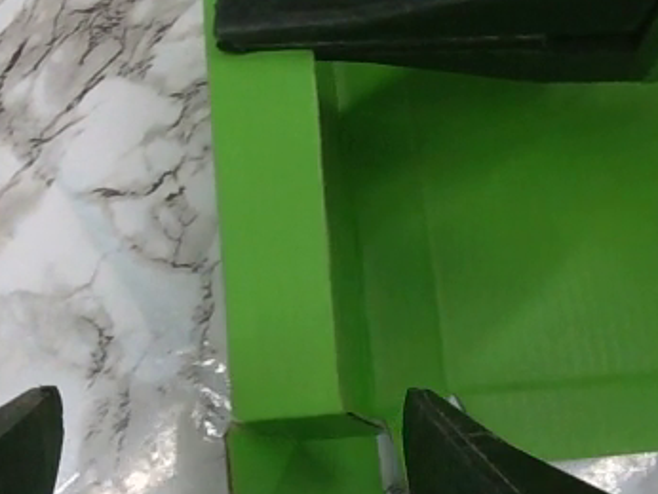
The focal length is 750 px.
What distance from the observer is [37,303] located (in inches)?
8.81

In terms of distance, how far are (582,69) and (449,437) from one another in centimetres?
8.4

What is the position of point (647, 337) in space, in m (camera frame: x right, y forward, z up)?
(0.091, 0.221, -0.026)

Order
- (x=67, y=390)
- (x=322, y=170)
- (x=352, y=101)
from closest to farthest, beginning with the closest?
(x=322, y=170) → (x=67, y=390) → (x=352, y=101)

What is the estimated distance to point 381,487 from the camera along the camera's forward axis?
20.1cm

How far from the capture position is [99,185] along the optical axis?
0.234 meters

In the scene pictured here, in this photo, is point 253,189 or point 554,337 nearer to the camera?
point 253,189

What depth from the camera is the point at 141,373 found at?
0.218 meters

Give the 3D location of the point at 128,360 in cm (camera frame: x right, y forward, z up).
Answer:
(-6.1, 21.9, -3.4)

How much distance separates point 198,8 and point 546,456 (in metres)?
0.177

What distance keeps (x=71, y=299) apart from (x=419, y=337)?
10.7cm

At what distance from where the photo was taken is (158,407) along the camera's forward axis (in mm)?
216

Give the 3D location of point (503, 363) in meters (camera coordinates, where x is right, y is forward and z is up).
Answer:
(0.050, 0.219, -0.034)

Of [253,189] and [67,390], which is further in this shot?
[67,390]

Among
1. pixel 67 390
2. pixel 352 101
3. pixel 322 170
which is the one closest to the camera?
pixel 322 170

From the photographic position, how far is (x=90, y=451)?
0.696ft

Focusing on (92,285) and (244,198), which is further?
(92,285)

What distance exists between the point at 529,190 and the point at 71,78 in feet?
0.492

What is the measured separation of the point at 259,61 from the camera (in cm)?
15.2

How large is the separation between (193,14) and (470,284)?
126mm

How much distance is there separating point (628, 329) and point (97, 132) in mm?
173

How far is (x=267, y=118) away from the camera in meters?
0.149

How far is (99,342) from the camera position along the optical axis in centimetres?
22.1
